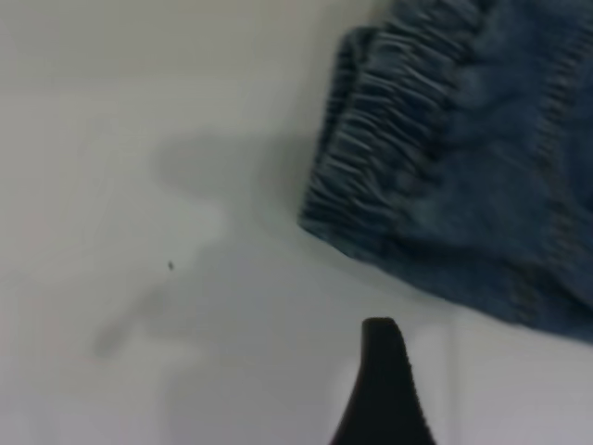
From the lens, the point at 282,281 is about 28.2 centimetres away.
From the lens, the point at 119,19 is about 28.9 centimetres away.
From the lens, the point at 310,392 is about 27.0 centimetres away.
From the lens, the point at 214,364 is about 27.1 centimetres away.
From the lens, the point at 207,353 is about 27.4 centimetres away.
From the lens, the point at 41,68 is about 28.9 centimetres away.
